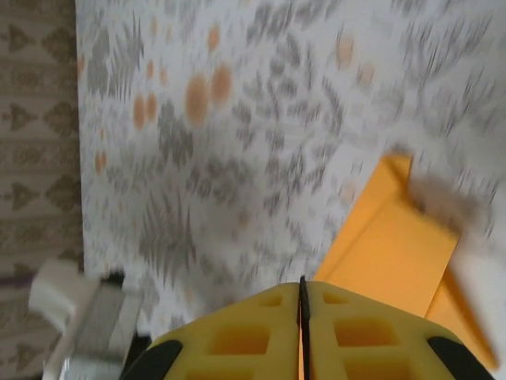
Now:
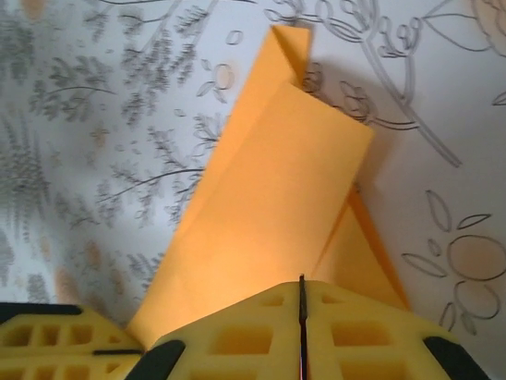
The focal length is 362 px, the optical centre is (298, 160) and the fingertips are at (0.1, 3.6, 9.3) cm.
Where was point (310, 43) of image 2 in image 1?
[411, 168]
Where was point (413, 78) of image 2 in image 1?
[493, 201]
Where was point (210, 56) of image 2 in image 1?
[336, 177]
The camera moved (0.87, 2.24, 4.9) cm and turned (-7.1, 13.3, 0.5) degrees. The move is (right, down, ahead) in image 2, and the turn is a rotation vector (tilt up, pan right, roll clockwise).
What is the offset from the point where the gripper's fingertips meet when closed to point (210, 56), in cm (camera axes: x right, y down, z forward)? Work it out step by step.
Same point in image 1: (336, 177)
Lens distortion: small
With the camera's turn undone = (336, 177) rotated by (7.1, -13.3, -0.5) degrees = (251, 132)
Parallax in y = 132 - 56 = 76 px
Pixels from centre = 132 - 160 = -28 px
Depth = (focal length * move down - pixels from centre * move ahead) / parallax = (362 * 2.24 - (-28) * 4.9) / 76 = (810.88 - (-137.2)) / 76 = 948.08 / 76 = 12.5 cm
Right of the camera = (x - centre x) * depth / focal length = (210 - 298) * 12.5 / 362 = -3.0 cm
Down from the camera = (y - centre y) * depth / focal length = (56 - 160) * 12.5 / 362 = -3.6 cm
Offset = (right, down, depth) - fingertips = (-3.0, -3.6, 12.5) - (0.1, 3.6, 9.3) = (-3.1, -7.2, 3.2) cm
Between the fingers? no
